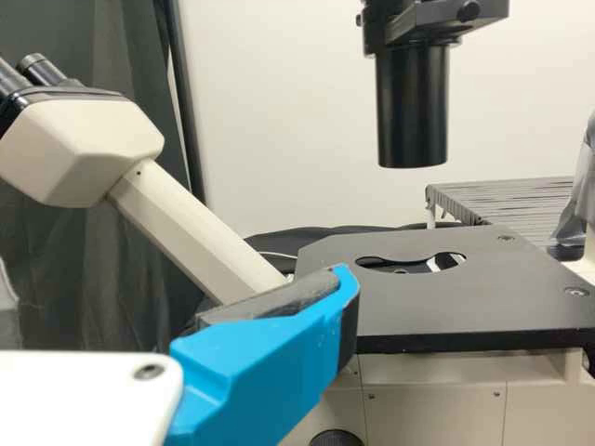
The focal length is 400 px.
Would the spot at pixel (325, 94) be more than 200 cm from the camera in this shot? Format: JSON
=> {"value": false}
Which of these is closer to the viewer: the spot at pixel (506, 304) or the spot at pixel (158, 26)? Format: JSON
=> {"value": "spot at pixel (506, 304)"}
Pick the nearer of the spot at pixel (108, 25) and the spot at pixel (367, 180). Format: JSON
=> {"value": "spot at pixel (108, 25)"}
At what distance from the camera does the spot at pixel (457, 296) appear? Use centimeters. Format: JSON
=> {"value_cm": 25.9}
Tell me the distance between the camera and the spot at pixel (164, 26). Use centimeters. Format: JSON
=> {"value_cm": 112.0}
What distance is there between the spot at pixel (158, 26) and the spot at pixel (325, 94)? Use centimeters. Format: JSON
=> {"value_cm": 49.1}
